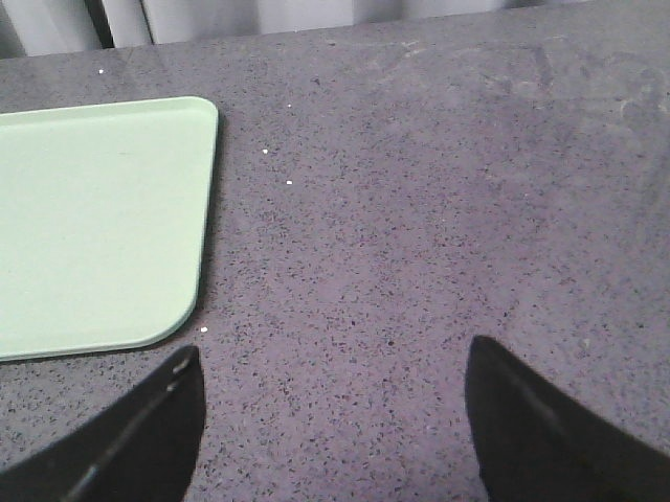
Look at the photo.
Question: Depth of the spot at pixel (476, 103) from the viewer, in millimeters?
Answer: 472 millimeters.

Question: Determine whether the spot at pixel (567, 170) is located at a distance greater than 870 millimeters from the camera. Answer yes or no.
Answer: No.

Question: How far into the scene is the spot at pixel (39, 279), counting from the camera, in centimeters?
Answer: 36.0 centimeters.

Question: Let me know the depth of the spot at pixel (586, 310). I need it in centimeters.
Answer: 31.9 centimeters.

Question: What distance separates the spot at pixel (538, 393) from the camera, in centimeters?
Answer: 8.7 centimeters.

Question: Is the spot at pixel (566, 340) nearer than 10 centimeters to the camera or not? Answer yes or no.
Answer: No.

